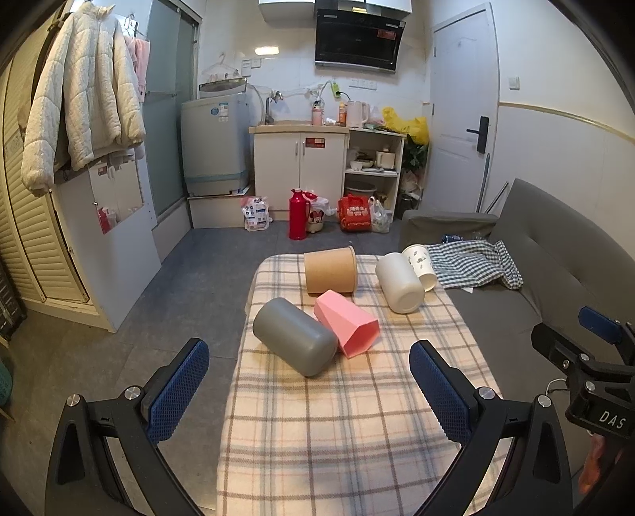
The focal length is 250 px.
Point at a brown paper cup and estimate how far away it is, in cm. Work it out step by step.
Location: (330, 271)
Endpoints: (305, 274), (357, 270)
Size in the image = sqrt((357 - 305)**2 + (274 - 270)**2) = 52 px
Real size ~ 8.8 cm
Distance = focal length * real size / size in the image = 250 * 8.8 / 52 = 42.3 cm
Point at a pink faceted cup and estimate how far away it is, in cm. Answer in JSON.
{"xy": [347, 324], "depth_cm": 31.8}
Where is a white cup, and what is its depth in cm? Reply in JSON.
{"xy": [399, 283], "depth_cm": 39.3}
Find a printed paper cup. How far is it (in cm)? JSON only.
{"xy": [420, 266], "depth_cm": 44.8}
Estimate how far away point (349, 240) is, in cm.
177.5
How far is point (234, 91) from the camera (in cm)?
158.0
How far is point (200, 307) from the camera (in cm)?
113.3
